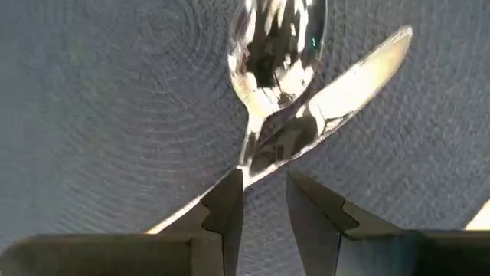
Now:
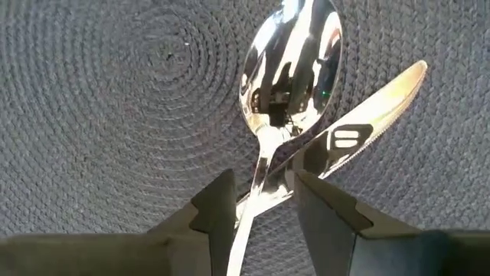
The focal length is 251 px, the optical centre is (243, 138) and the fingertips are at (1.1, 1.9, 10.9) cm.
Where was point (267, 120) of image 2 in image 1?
[256, 89]
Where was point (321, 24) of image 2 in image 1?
out of view
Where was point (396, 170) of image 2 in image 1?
[383, 138]
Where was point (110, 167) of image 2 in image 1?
[104, 142]
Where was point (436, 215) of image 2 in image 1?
[421, 181]
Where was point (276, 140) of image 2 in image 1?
[265, 111]
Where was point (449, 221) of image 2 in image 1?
[434, 187]
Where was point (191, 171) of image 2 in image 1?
[183, 143]
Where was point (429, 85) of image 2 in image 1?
[414, 52]
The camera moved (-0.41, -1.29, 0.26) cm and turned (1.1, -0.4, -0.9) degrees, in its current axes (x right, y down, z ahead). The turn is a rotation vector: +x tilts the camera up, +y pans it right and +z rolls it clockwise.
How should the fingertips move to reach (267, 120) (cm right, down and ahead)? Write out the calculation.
In image 1: (256, 89)
Lens distortion: small
With the camera's turn undone = (256, 89) rotated by (-1.1, 0.4, 0.9) degrees = (258, 94)
Disparity in y = 94 - 120 = -26 px
Pixels from centre = 94 - 138 = -44 px
Depth = (focal length × move down - pixels from centre × move ahead) / disparity = (251 × (-1.29) - (-44) × 0.26) / (-26) = (-323.79 - (-11.44)) / (-26) = -312.35 / (-26) = 12.0 cm
Right of the camera = (x - centre x) × depth / focal length = (267 - 243) × 12.0 / 251 = 1.1 cm
Down from the camera = (y - centre y) × depth / focal length = (120 - 138) × 12.0 / 251 = -0.9 cm
Offset = (right, down, depth) - fingertips = (1.1, -0.9, 12.0) - (1.1, 1.9, 10.9) = (0.0, -2.8, 1.1) cm
Between the fingers? no
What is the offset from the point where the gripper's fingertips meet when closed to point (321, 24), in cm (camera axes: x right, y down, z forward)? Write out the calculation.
In image 1: out of view, so can't triangulate
Depth ≈ 11.5 cm
Right of the camera = (x - centre x) × depth / focal length = (321 - 243) × 11.5 / 251 = 3.6 cm
Down from the camera = (y - centre y) × depth / focal length = (24 - 138) × 11.5 / 251 = -5.2 cm
Offset = (right, down, depth) - fingertips = (3.6, -5.2, 11.5) - (1.1, 1.9, 10.9) = (2.5, -7.1, 0.6) cm
Between the fingers? no
